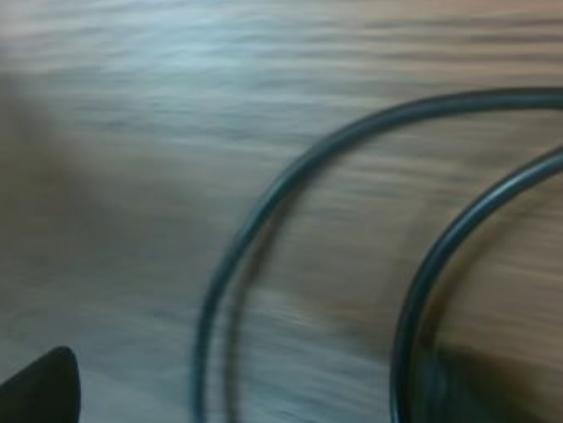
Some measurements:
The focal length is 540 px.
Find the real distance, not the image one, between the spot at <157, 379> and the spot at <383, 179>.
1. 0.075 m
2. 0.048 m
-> 1
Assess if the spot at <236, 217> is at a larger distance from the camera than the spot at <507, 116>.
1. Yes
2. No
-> 1
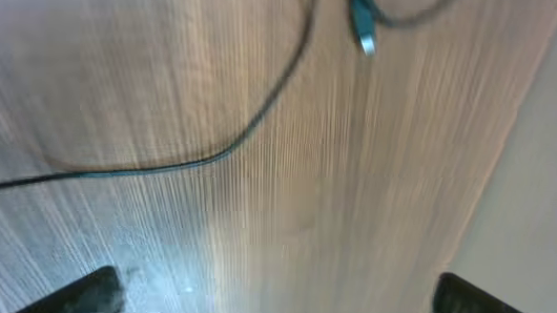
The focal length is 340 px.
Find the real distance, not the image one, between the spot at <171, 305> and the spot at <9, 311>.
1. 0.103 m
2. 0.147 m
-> 1
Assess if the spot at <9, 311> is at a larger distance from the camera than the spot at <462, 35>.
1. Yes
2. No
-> 2
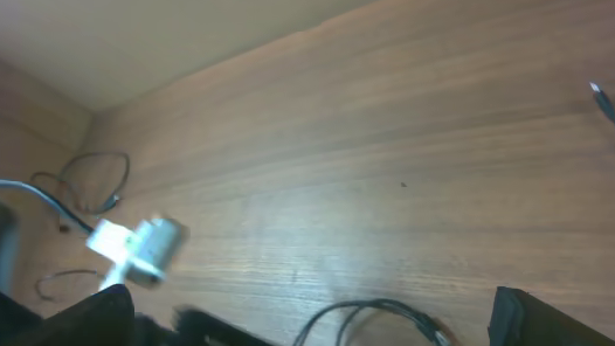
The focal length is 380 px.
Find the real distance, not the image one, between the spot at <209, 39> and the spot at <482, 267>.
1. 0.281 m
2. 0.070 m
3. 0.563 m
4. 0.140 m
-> 3
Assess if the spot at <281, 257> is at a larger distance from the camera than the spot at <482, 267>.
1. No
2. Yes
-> 2
